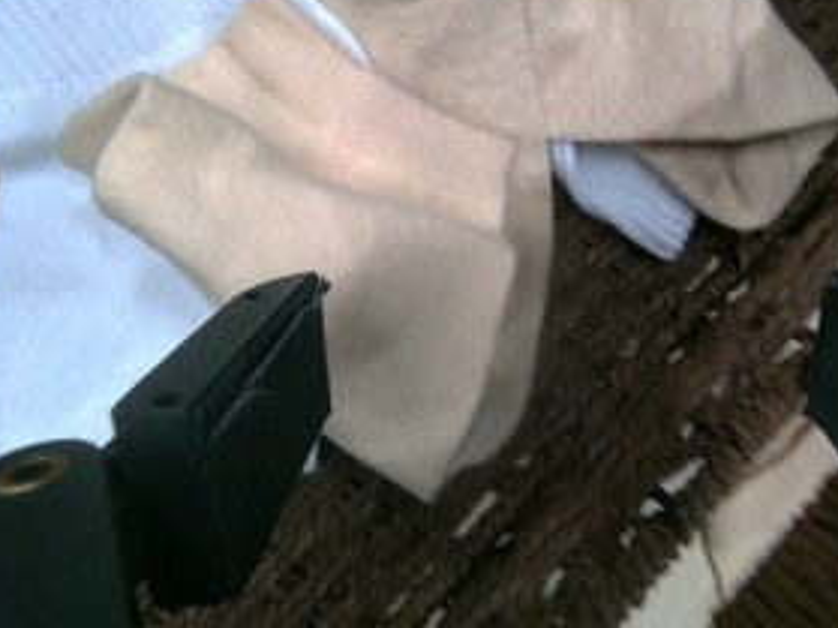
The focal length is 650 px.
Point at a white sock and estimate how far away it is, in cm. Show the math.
Position in the image: (617, 184)
Edges: (550, 143), (685, 233)
Size in pixels = √((685 - 550)² + (233 - 143)²) = 162 px
Real size ≈ 4.6 cm
Depth = focal length · real size / size in pixels = 650 · 4.6 / 162 = 18.5 cm
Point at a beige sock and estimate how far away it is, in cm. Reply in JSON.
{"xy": [196, 184], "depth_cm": 11.5}
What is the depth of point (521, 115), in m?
0.168
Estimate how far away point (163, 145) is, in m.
0.113
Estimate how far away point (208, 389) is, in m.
0.067
